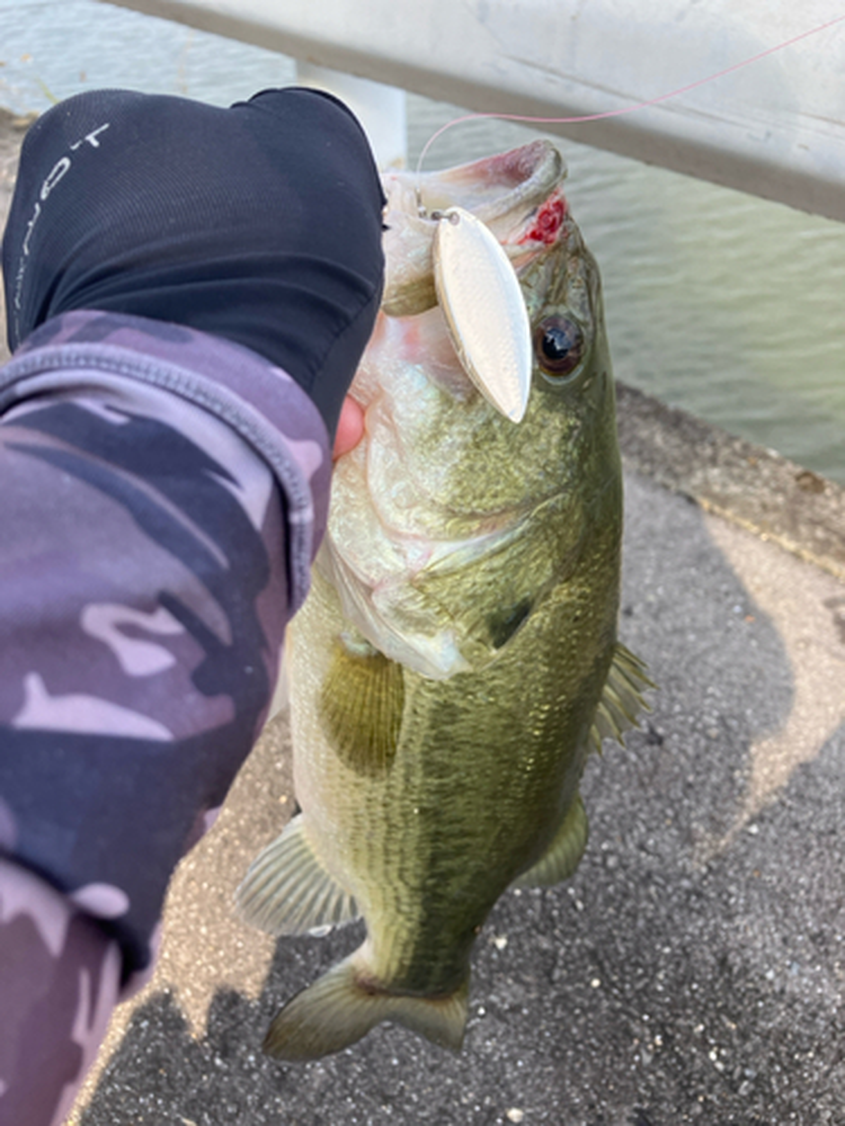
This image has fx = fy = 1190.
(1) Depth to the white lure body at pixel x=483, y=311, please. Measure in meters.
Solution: About 0.318 meters.
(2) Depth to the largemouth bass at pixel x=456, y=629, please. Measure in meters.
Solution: About 0.379 meters.
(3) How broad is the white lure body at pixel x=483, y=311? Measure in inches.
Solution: About 0.8 inches.
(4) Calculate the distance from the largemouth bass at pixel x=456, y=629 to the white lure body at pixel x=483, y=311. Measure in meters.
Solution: About 0.108 meters.
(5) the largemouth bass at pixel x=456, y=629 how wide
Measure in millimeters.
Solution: About 113 millimeters.
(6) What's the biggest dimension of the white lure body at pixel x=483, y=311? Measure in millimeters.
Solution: About 60 millimeters.
